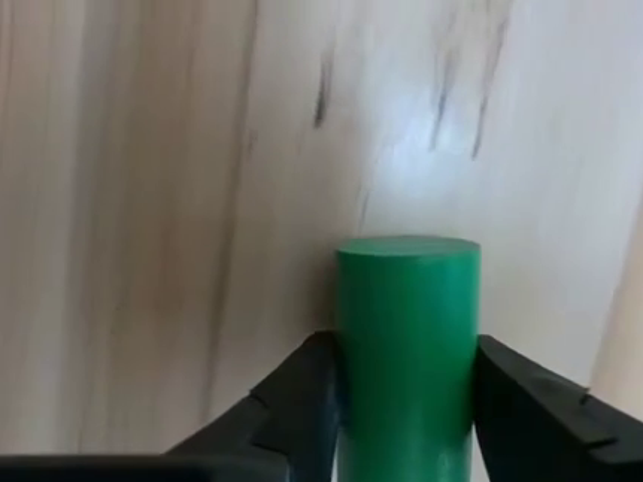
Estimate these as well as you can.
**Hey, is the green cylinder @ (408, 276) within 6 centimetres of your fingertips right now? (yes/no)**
Yes

